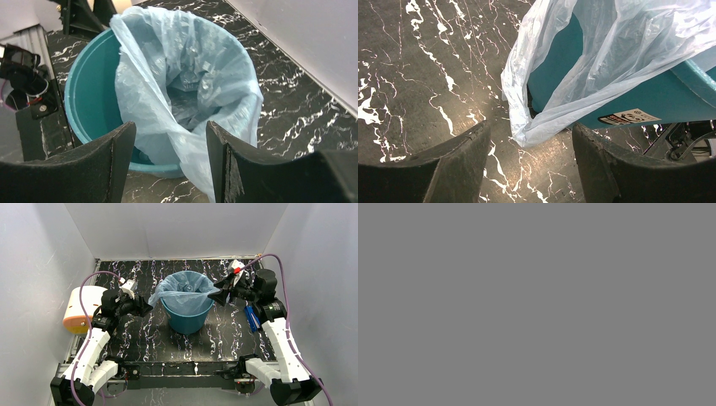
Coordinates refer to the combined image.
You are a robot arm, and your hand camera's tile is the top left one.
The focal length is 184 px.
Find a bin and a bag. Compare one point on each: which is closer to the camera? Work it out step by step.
Bin: at (86, 93), depth ≈ 26.4 cm
Bag: at (186, 80), depth ≈ 36.0 cm
Depths: 26.4 < 36.0
Answer: bin
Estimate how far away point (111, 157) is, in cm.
9.7
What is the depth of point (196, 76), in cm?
34.4
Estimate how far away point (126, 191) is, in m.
0.422
